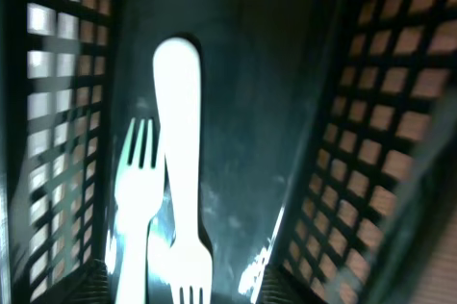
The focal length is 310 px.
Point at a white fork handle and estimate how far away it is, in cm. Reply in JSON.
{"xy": [176, 56], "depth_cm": 14.4}
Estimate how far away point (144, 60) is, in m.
0.15
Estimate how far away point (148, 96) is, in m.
0.16
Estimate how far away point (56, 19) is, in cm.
9.8
